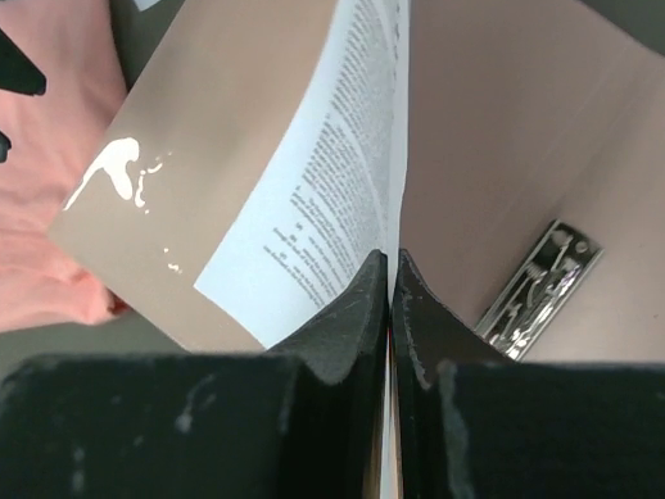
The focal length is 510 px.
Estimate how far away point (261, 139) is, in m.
0.314
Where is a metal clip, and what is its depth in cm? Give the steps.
Pixel: (537, 294)
Opposite edges: (516, 273), (561, 306)
Span in the image = sqrt((561 - 516)^2 + (306 - 273)^2) = 56 px
True span: about 3.0 cm
Depth = focal length * true span / span in the image = 510 * 3.0 / 56 = 27.3 cm
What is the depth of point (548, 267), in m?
0.282
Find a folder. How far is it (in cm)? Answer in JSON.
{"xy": [607, 166], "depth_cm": 27.7}
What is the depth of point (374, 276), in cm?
12.1
